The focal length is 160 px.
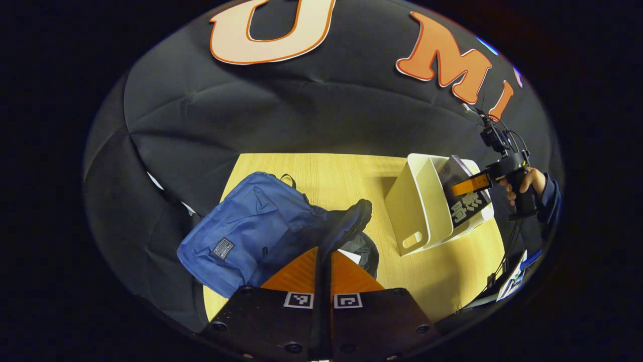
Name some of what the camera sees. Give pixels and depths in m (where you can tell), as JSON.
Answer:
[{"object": "wooden table", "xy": [321, 175], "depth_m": 0.538}, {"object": "dark-covered book", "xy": [464, 203]}, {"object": "white bookshelf", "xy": [422, 211], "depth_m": 0.293}]

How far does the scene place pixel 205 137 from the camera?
404mm

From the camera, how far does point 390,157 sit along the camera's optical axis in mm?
615

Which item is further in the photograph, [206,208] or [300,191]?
[206,208]

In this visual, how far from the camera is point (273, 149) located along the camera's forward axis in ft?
1.77

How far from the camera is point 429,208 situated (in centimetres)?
37.2

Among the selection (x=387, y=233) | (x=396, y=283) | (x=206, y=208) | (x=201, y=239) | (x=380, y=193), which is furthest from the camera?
(x=206, y=208)

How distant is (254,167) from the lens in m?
0.53

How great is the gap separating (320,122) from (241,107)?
0.23m

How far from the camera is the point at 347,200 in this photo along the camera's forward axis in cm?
48.4

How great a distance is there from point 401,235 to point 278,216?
1.044ft

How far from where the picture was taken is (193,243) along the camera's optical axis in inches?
9.32

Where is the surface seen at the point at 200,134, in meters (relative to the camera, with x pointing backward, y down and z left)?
(-0.385, -0.186, 0.390)

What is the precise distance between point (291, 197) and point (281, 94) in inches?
11.56

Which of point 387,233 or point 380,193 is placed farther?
point 380,193

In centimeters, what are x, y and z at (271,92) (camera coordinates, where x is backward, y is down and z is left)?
(-32.5, -26.3, 12.6)

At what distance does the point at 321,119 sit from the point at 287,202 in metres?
0.28

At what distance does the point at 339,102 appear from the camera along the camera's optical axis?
371 millimetres
